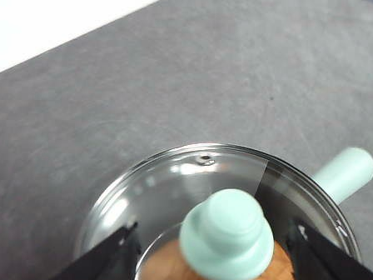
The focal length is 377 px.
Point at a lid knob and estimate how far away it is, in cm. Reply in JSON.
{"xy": [226, 235], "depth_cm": 17.9}
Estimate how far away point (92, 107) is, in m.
0.477
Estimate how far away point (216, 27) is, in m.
0.628
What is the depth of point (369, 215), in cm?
41.6
